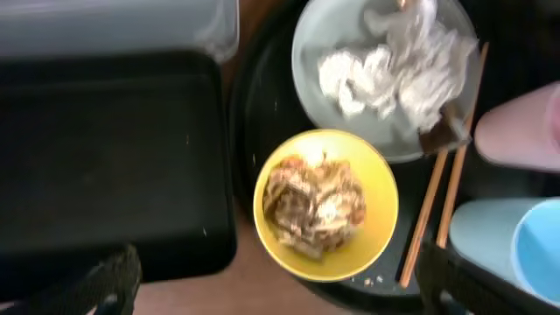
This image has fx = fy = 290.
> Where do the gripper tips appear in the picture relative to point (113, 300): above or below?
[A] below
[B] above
B
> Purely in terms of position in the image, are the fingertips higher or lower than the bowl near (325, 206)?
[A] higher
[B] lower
B
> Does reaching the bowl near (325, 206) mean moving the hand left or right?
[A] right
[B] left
A
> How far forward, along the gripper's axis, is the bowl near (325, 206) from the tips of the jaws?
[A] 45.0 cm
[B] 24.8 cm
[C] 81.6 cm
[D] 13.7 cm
D
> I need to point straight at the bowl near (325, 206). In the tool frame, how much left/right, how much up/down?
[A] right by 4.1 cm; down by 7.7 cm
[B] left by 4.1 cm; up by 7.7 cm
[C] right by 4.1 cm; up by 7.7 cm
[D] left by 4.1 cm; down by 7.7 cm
A
